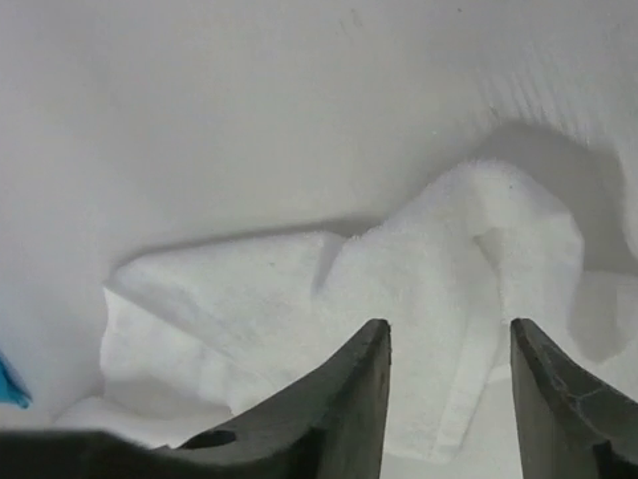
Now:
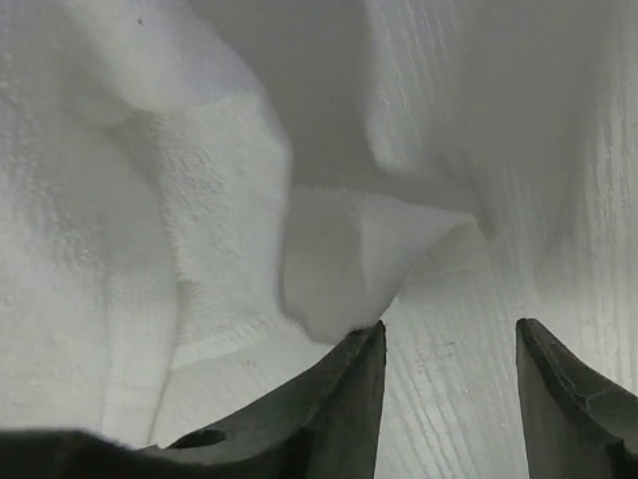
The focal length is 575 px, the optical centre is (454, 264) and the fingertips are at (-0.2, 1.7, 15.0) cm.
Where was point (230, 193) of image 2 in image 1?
[540, 269]
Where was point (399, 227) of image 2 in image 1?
out of view
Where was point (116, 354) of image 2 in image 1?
[460, 368]
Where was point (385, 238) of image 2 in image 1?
[632, 301]
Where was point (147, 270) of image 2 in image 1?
[488, 315]
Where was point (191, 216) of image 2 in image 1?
[514, 284]
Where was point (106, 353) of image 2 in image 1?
[455, 366]
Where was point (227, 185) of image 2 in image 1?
[539, 265]
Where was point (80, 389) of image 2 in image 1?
[435, 389]
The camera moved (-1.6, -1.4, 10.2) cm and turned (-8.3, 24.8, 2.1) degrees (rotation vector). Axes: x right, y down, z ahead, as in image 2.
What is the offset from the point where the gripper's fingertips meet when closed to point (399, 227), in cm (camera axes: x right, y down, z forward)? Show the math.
Match in image 1: out of view, so can't triangulate
Estimated depth ~ 14.9 cm
Right of the camera = (x - centre x) * depth / focal length = (399 - 454) * 14.9 / 575 = -1.4 cm
Down from the camera = (y - centre y) * depth / focal length = (227 - 264) * 14.9 / 575 = -1.0 cm
From the fingertips = (right, down, depth) - fingertips = (-1.4, -1.0, 14.9) - (-0.2, 1.7, 15.0) = (-1.2, -2.7, -0.1) cm
Would closing now pinch that exact spot? no
